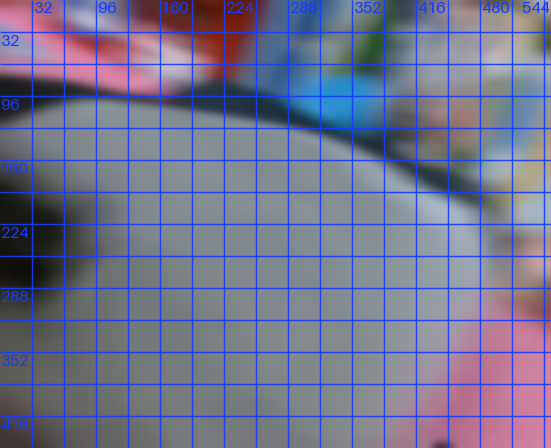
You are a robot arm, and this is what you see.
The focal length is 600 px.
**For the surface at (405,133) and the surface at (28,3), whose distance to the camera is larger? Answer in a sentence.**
Between the surface at (405,133) and the surface at (28,3), the one lying at greater depth is the surface at (28,3).

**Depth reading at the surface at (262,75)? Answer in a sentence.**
Relative to the camera, the surface at (262,75) sits at a depth of 0.522 meters.

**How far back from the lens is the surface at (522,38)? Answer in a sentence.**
The surface at (522,38) has a depth from the camera of 0.465 meters.

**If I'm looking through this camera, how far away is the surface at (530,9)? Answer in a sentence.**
From where the picture was taken, the surface at (530,9) is about 0.455 meters away.

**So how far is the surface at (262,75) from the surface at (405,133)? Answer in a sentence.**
As the crow flies, the surface at (262,75) to the surface at (405,133) is 0.131 meters.

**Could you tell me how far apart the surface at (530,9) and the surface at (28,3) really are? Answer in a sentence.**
A string stretched from the surface at (530,9) to the surface at (28,3) would measure 0.508 meters.

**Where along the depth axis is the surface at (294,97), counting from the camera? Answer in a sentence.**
From where the picture was taken, the surface at (294,97) is about 0.498 meters away.

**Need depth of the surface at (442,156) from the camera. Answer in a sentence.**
Looking through the camera, the surface at (442,156) is about 0.502 meters away.

